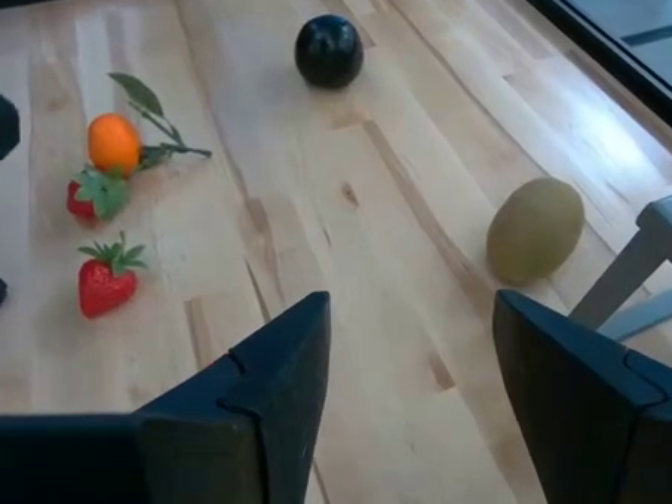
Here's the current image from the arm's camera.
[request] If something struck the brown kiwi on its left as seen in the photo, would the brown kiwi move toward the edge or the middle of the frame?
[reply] The edge
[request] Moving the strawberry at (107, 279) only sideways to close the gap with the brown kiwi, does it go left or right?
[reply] Right
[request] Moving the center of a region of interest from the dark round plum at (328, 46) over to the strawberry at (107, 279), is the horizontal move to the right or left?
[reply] Left
